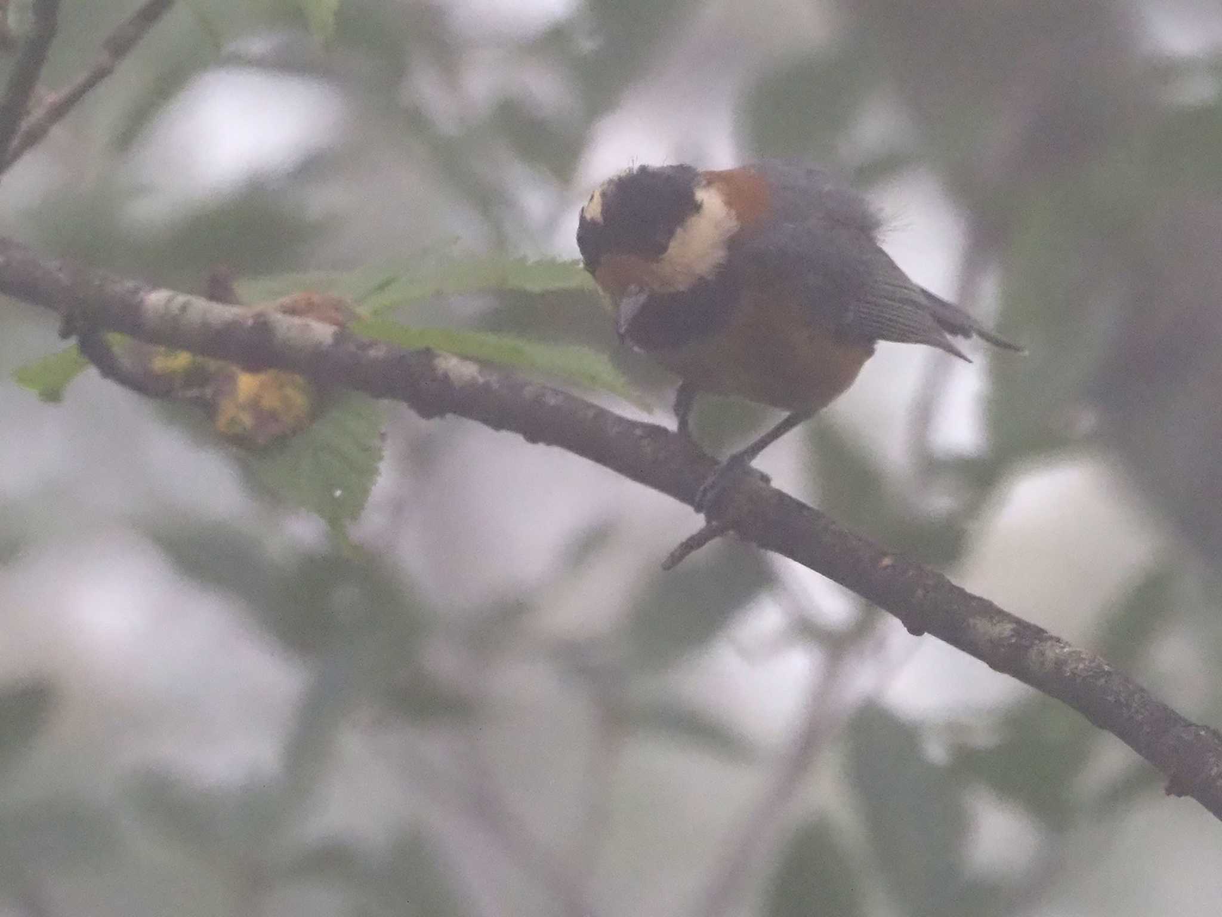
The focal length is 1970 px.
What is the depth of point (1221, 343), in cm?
64.8
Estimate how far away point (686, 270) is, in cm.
52.0
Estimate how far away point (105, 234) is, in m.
0.612
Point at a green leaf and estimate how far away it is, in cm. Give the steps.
Position in the image: (426, 280)
Edges: (238, 290), (586, 273)
Span in pixels = sqrt((586 - 238)**2 + (290 - 273)**2) = 348 px
True span ~ 7.5 cm
Depth = focal length * true span / span in pixels = 1970 * 7.5 / 348 = 42.5 cm
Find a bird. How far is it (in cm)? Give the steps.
Position in the image: (756, 288)
Edges: (577, 229), (1021, 350)
Span in pixels = sqrt((1021 - 577)**2 + (350 - 229)**2) = 460 px
True span ~ 12.4 cm
Depth = focal length * true span / span in pixels = 1970 * 12.4 / 460 = 53.1 cm
